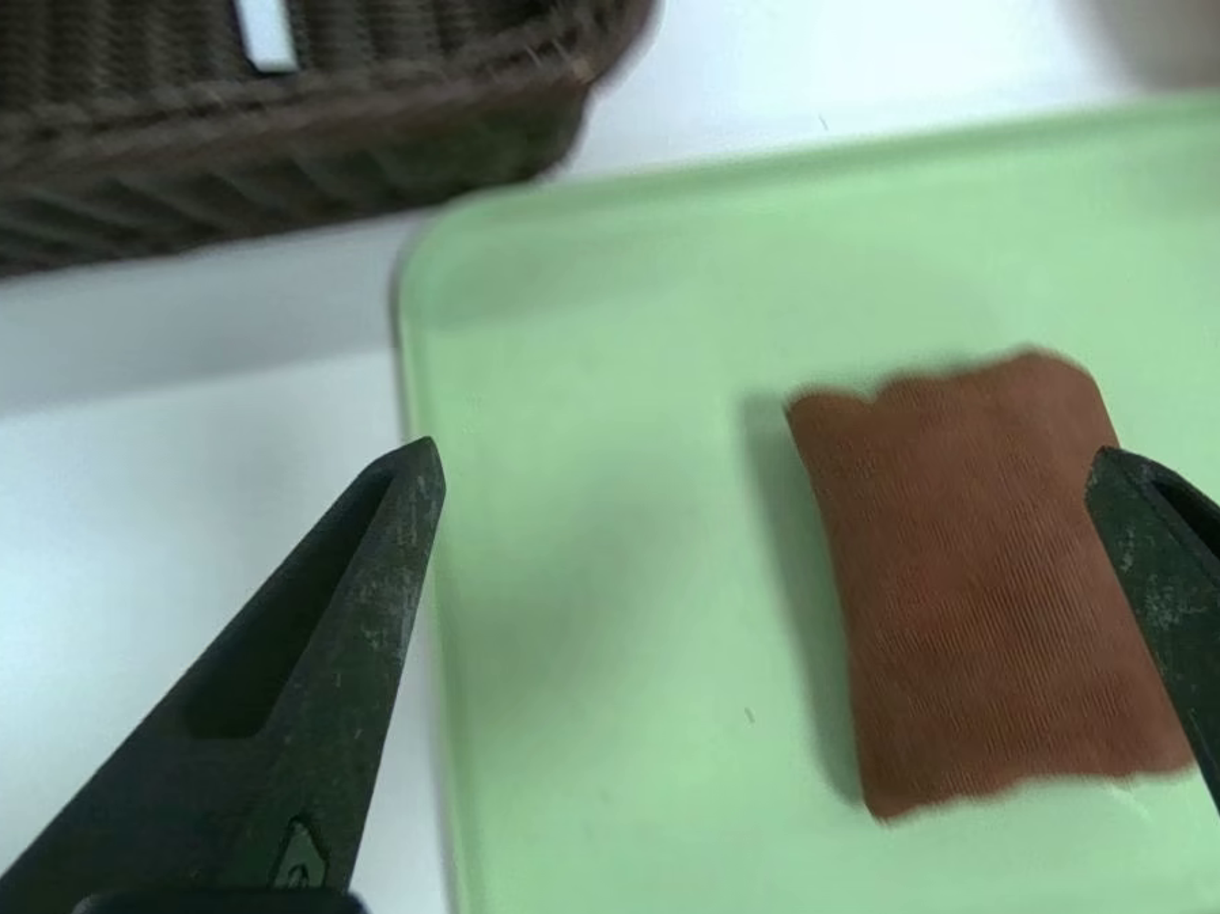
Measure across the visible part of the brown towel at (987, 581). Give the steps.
Real size ≈ 10.4 cm
Edge pixels: (947, 378), (1027, 777)
Apparent size = sqrt((1027 - 947)^2 + (777 - 378)^2) = 407 px
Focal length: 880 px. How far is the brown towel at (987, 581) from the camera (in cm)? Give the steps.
Distance from the camera = focal length * real size / apparent size = 880 * 10.4 / 407 = 22.5 cm
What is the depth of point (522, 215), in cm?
29.5
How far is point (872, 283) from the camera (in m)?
0.296
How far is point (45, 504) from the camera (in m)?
0.278
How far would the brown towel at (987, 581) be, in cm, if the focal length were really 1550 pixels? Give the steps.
Distance from the camera = focal length * real size / apparent size = 1550 * 10.4 / 407 = 39.6 cm
